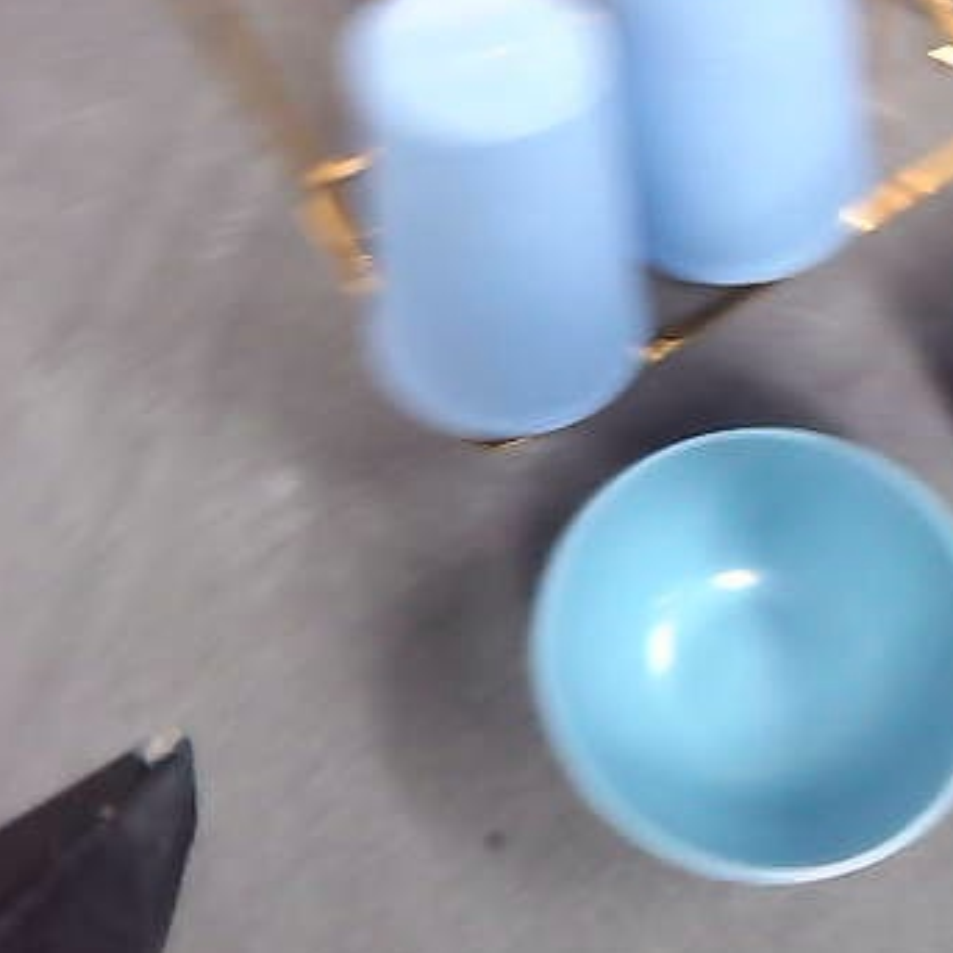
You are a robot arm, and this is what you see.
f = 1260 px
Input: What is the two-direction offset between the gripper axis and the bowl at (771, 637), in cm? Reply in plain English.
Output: To center the bowl at (771, 637) on the tool axis, the gripper moves 4.5 cm right and 11.0 cm down.
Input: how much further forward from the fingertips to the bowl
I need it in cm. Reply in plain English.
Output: Ignoring sideways offset, the bowl is ahead of the fingertips along the approach axis by 22.8 cm.
